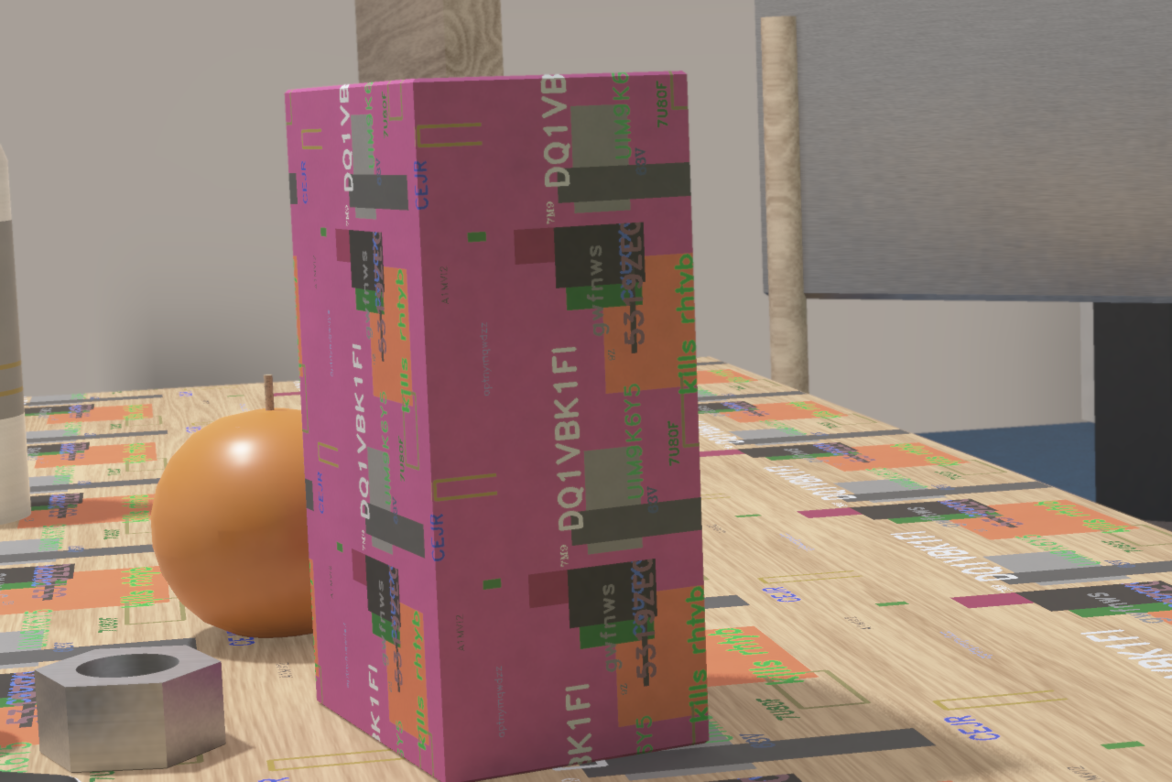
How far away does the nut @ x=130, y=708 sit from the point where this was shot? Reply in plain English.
It's roughly 53.4 cm from the lens.
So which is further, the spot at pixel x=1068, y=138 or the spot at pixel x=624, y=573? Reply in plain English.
It's the spot at pixel x=1068, y=138.
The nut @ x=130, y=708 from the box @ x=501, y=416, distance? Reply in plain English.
Around 11.2 cm, point to point.
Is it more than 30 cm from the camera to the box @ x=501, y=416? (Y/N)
Y
